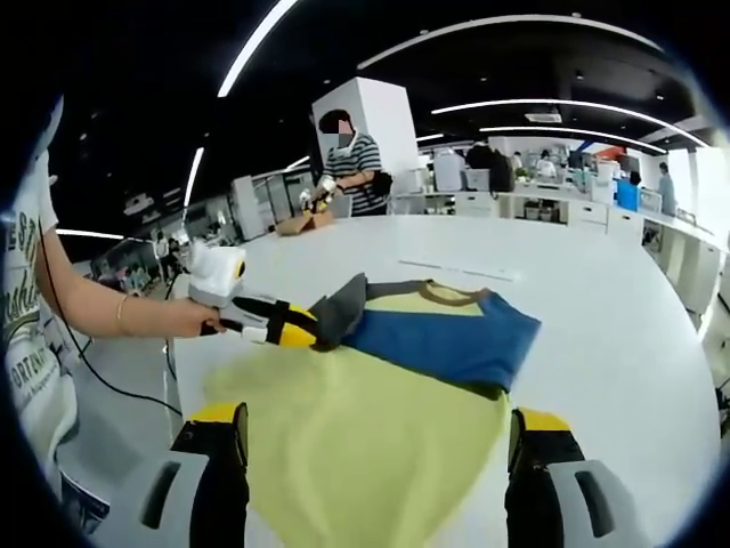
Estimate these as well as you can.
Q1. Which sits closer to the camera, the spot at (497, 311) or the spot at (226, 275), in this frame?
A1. spot at (226, 275)

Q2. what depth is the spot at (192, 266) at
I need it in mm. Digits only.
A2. 223

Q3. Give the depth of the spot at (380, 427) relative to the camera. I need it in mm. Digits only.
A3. 205

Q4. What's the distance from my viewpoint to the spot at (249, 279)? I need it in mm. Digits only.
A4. 744

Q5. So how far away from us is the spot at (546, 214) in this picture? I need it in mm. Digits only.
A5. 3580

